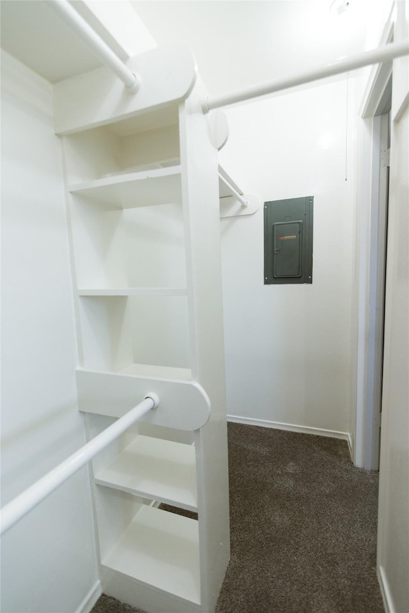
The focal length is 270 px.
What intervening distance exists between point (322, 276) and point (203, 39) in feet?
5.39

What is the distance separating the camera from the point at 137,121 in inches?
45.3

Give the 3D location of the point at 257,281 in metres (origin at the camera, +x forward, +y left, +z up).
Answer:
(2.29, -0.45, 0.21)

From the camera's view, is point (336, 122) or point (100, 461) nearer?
point (100, 461)

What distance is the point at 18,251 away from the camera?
87 centimetres

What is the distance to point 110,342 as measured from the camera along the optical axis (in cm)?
127

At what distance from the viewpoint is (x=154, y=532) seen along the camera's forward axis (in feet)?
4.35

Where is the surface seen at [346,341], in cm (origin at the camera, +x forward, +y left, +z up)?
(211, -109, -27)

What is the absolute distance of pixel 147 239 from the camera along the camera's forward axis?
1.85m

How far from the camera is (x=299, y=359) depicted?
88.6 inches

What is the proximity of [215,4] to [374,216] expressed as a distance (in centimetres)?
135

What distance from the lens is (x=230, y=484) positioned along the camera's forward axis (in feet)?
5.76

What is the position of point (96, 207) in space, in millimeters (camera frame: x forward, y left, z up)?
(1190, 467, 428)

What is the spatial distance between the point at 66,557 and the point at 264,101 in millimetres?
2906

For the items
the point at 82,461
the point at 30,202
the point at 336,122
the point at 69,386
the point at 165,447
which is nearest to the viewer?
the point at 82,461

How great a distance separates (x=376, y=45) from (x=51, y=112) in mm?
1411

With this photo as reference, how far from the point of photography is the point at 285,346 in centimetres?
227

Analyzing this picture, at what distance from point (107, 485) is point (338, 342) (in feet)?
5.93

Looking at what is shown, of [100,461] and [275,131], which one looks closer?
[100,461]

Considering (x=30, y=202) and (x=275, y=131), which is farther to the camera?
(x=275, y=131)

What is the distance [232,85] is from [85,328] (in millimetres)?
1928

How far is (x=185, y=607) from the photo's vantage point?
41.7 inches

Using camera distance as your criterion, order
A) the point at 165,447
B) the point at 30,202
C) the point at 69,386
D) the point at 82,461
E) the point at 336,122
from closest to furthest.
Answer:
the point at 82,461 < the point at 30,202 < the point at 69,386 < the point at 165,447 < the point at 336,122
